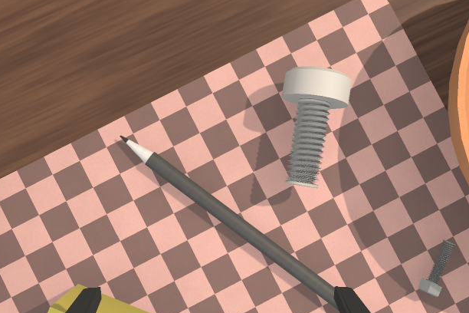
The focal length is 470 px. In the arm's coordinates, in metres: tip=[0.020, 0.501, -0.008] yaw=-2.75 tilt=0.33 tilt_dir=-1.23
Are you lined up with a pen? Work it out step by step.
Pen: pixel (234, 222)
Spot straight below the gripper: (215, 262)
Gap right in the picture ≈ 0.008 m
Gap up in the picture ≈ 0.020 m
Picture right, in the arm's axes = (cos(yaw), sin(yaw)) = (cos(-2.75), sin(-2.75)) = (-0.924, -0.382)
Picture up, in the arm's axes = (-sin(yaw), cos(yaw)) = (0.382, -0.924)
Move = gap right × picture right + gap up × picture up = 0.008 × (-0.924, -0.382) + 0.020 × (0.382, -0.924) = (0.000, -0.022) m
New position = tip + move = (0.020, 0.501) + (0.000, -0.022) = (0.020, 0.479) m
Distance to move = √(0.000² + (-0.022)²) = 0.022 m
Lined up (within 0.02 m)? 0.022 ≥ 0.02, so no
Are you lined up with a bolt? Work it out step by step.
Bolt: pixel (312, 116)
Spot straight below the gripper: (215, 262)
Gap right in the picture ≈ 0.043 m
Gap up in the picture ≈ 0.069 m
Picture right, in the arm's axes = (cos(yaw), sin(yaw)) = (cos(-2.75), sin(-2.75)) = (-0.924, -0.382)
Picture up, in the arm's axes = (-sin(yaw), cos(yaw)) = (0.382, -0.924)
Move = gap right × picture right + gap up × picture up = 0.043 × (-0.924, -0.382) + 0.069 × (0.382, -0.924) = (-0.013, -0.080) m
New position = tip + move = (0.020, 0.501) + (-0.013, -0.080) = (0.007, 0.421) m
Distance to move = √((-0.013)² + (-0.080)²) = 0.081 m
Lined up (within 0.02 m)? 0.081 ≥ 0.02, so no
